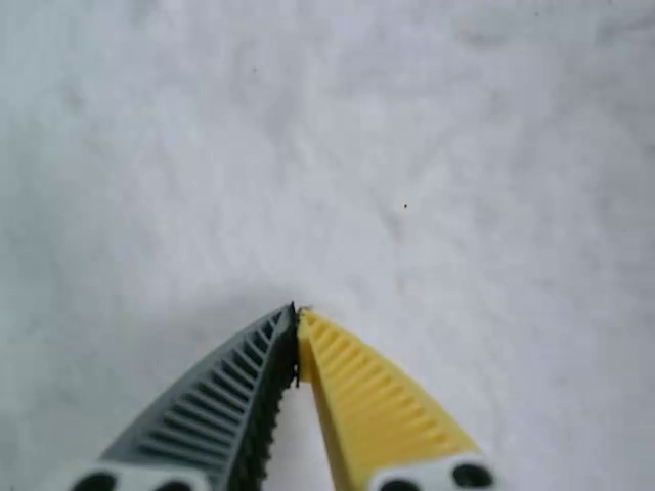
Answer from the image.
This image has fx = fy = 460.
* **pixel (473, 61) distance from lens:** 14.7 cm.
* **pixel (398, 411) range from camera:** 9.2 cm.
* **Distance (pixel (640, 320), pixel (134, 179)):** 16.1 cm.
